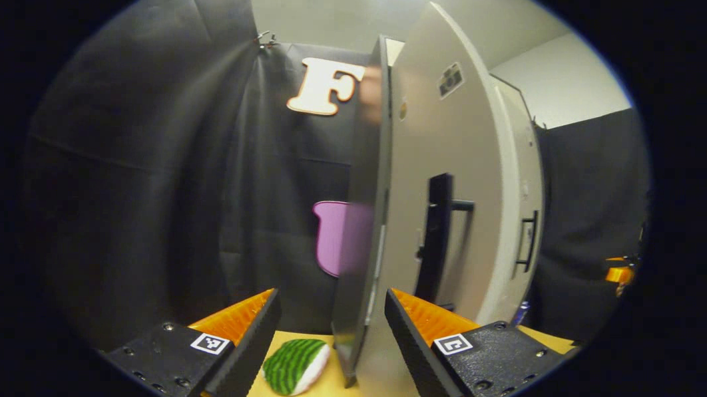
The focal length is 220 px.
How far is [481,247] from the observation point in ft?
0.484

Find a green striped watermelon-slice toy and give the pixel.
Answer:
(294, 366)

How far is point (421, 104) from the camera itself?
272 millimetres

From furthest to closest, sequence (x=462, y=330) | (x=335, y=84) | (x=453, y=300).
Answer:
1. (x=335, y=84)
2. (x=453, y=300)
3. (x=462, y=330)

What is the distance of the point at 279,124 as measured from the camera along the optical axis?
2.174ft

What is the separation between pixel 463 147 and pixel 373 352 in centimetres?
37.6

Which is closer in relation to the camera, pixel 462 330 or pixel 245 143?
pixel 462 330

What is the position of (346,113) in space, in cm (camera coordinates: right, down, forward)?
(-1.9, -34.6, 70.7)

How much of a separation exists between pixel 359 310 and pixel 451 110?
37.8 centimetres

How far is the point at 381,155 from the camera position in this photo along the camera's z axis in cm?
35.9

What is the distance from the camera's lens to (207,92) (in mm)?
366

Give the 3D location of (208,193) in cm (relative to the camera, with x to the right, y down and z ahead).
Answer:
(-37.7, -1.6, 46.5)

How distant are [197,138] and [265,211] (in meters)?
0.353

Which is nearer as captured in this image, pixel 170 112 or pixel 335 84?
pixel 170 112

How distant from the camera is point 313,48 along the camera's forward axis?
0.698 metres

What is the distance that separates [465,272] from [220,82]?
2.254 feet

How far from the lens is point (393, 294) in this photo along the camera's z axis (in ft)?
0.446

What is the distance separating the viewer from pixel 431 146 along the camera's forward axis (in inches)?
9.78
